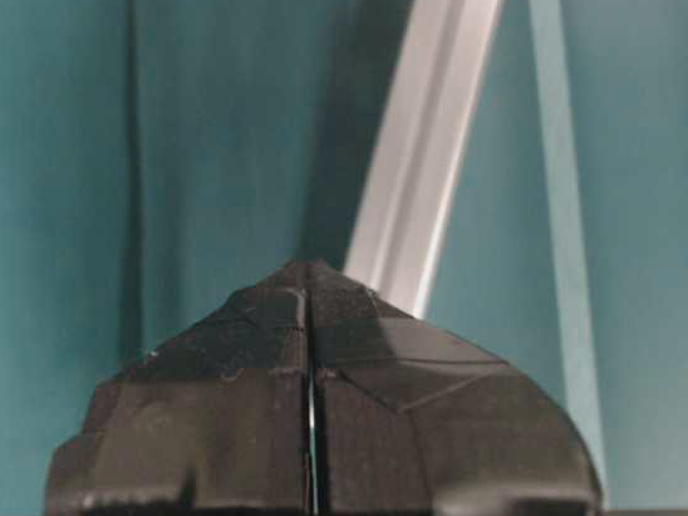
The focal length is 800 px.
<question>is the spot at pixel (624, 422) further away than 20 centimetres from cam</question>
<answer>Yes.</answer>
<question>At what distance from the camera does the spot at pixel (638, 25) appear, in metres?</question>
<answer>0.338 metres.</answer>
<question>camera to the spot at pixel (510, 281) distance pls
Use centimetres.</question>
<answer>33.8 centimetres.</answer>
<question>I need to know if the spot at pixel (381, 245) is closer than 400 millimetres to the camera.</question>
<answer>Yes.</answer>
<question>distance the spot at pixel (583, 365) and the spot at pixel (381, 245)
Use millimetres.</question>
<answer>107 millimetres.</answer>
